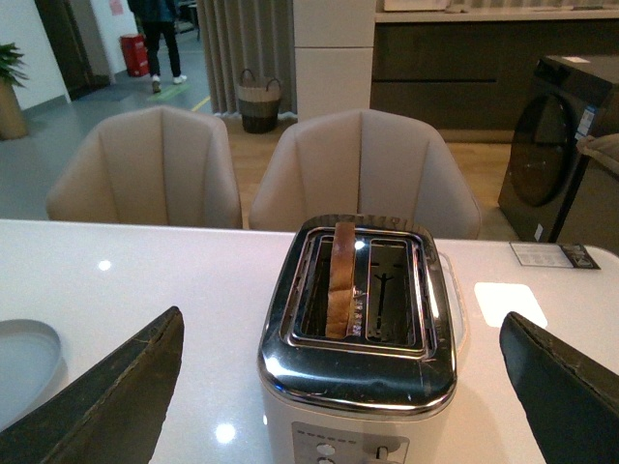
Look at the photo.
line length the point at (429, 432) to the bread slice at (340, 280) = 126mm
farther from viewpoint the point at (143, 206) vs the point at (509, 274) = the point at (143, 206)
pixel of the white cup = no white cup in view
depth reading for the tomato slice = not in this picture
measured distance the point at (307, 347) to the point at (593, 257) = 655mm
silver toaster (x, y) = (363, 338)
